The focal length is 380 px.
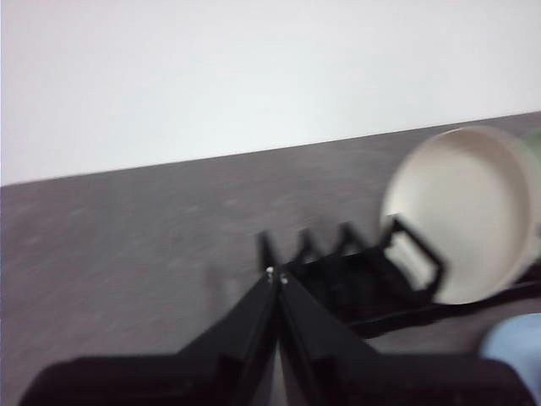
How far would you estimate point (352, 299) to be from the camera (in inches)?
17.09

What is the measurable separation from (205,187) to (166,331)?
1.071ft

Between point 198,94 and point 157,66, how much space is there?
88 millimetres

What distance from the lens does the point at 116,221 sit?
0.620 meters

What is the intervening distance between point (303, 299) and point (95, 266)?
0.495m

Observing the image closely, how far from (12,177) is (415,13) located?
2.834ft

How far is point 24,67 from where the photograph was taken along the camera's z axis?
660 millimetres

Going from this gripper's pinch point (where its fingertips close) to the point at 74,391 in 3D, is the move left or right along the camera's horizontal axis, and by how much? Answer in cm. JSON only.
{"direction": "left", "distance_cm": 2.7}

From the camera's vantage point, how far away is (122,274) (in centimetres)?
51.2

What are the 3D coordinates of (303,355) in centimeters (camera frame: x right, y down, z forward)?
(0.6, 3.1, 7.9)

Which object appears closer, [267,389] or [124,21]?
[267,389]

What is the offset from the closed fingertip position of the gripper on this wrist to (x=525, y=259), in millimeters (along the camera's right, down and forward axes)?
(224, 23, 215)

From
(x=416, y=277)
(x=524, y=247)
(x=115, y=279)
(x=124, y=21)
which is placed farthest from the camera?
(x=124, y=21)

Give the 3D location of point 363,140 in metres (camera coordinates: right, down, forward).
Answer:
(0.195, -0.140, 0.859)

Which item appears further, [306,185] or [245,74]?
[245,74]

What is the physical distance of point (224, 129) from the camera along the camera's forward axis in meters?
0.805

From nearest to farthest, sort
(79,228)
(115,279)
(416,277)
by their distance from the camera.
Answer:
(416,277) → (115,279) → (79,228)

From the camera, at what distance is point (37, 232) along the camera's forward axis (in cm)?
59.9

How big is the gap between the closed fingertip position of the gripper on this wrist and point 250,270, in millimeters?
384

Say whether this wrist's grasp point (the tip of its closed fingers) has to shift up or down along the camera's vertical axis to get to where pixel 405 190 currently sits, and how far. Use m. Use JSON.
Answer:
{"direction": "up", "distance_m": 0.044}

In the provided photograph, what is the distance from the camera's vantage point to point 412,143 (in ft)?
2.737

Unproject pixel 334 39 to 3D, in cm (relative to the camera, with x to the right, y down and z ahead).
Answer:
(11.6, -33.1, 77.8)

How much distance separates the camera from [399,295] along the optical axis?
0.441m

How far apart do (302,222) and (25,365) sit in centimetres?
38.9

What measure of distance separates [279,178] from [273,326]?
2.025 ft

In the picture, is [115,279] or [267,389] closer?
[267,389]

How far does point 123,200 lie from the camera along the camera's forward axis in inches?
26.55
